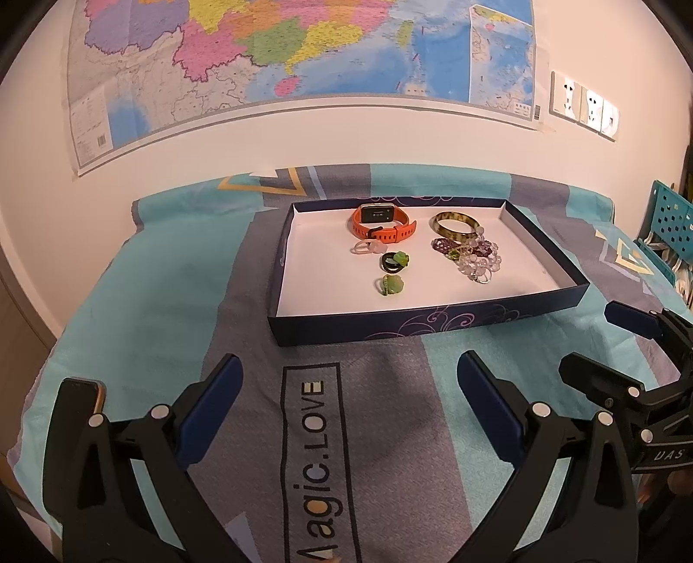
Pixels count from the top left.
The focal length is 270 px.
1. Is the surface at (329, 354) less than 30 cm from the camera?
Yes
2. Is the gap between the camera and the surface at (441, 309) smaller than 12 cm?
No
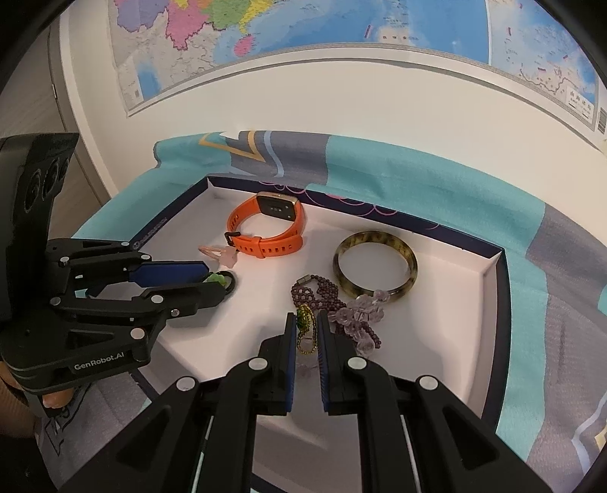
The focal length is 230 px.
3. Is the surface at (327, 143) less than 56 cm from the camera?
Yes
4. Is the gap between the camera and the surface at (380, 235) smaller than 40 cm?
Yes
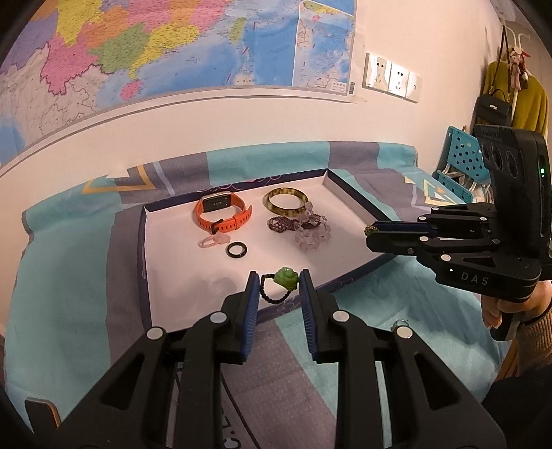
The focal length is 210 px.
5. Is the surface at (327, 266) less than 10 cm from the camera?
No
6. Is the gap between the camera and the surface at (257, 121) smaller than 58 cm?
Yes
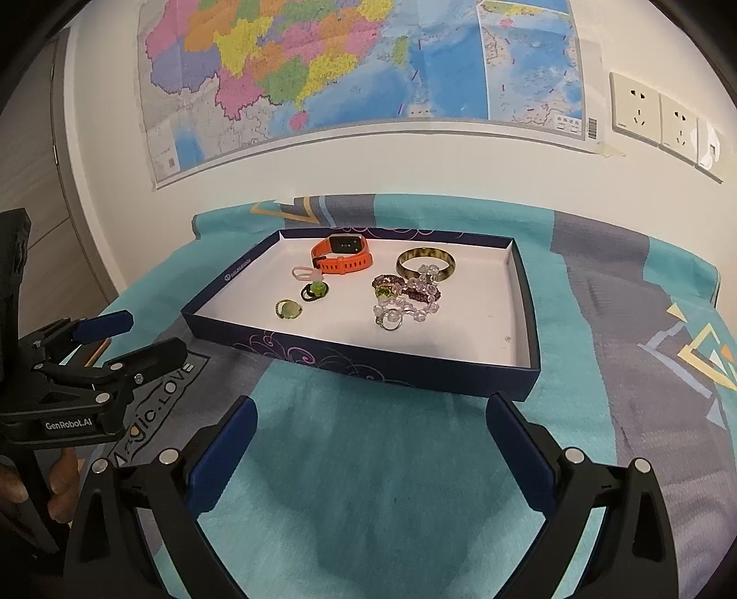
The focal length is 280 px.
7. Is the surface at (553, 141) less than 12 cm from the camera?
No
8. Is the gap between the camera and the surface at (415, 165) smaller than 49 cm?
Yes
